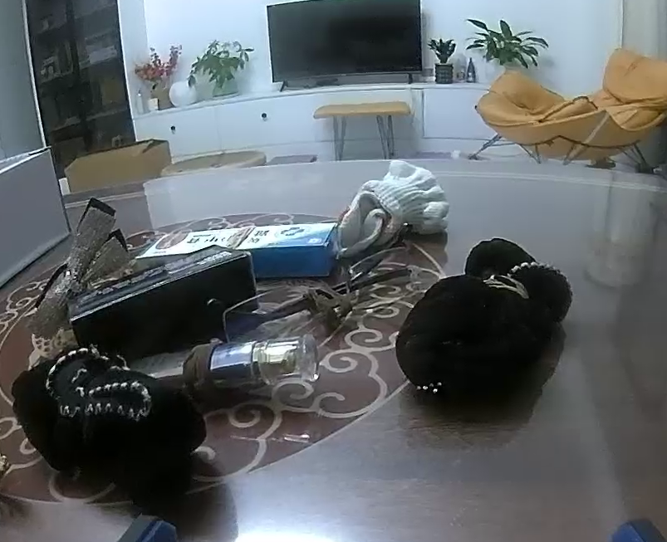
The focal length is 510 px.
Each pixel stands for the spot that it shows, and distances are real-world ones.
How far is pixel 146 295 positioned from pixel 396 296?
0.471 ft

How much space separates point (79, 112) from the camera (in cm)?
316.7

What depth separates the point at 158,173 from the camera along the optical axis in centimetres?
295.1

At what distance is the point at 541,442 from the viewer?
0.184 m

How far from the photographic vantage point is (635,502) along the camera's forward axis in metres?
0.149

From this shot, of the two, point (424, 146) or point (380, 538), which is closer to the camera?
point (380, 538)

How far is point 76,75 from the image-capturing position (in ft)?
10.059

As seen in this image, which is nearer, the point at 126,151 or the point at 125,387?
the point at 125,387

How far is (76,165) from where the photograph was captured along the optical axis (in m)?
2.898

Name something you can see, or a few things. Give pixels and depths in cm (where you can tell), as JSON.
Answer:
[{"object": "small glass bottle", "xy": [257, 365]}, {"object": "blue-white carton", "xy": [272, 243], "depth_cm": 33.4}]

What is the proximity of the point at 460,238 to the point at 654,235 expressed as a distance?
0.174 meters

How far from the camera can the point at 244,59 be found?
9.753ft

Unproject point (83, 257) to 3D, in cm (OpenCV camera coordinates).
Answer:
(-15.1, -1.4, 28.4)

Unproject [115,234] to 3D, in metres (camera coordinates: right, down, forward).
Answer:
(-0.138, -0.028, 0.306)

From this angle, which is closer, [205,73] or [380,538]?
[380,538]

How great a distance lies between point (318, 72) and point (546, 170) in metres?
2.605

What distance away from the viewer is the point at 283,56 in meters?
2.898

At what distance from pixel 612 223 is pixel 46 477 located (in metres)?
0.446
